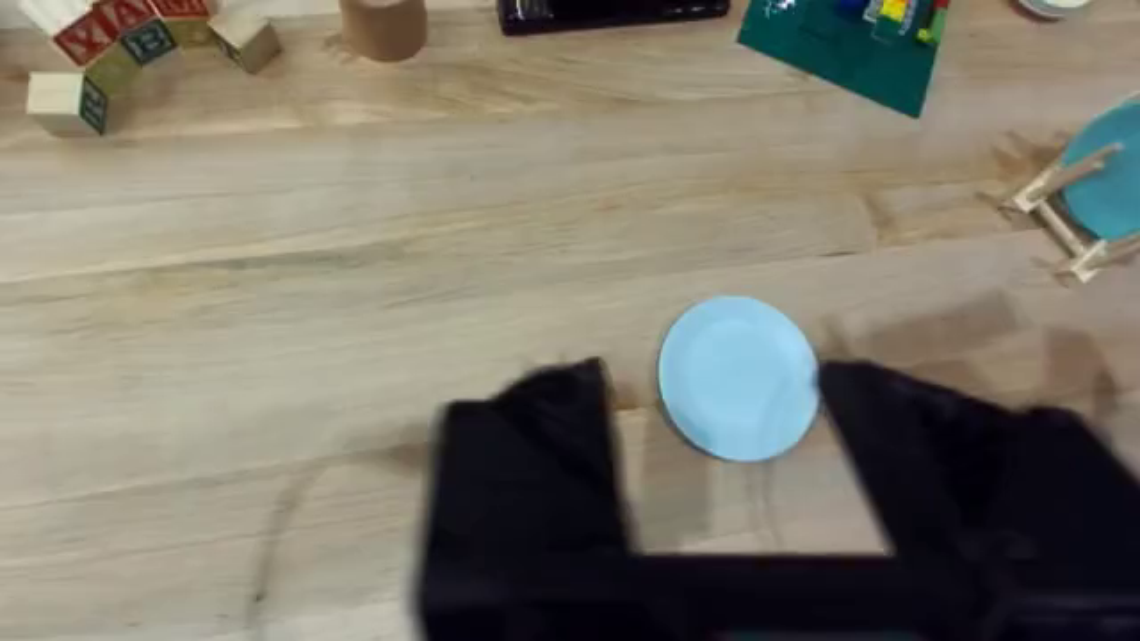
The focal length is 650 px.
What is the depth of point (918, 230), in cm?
50.4
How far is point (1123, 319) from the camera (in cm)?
50.9
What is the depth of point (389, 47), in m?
0.464
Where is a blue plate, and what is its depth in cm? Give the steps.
Position in the image: (740, 378)
Endpoints: (738, 296), (738, 462)
Apparent size = 462 − 296 = 166 px
True size ≈ 11.6 cm
Depth = focal length × true size ÷ apparent size = 650 × 11.6 ÷ 166 = 45.4 cm
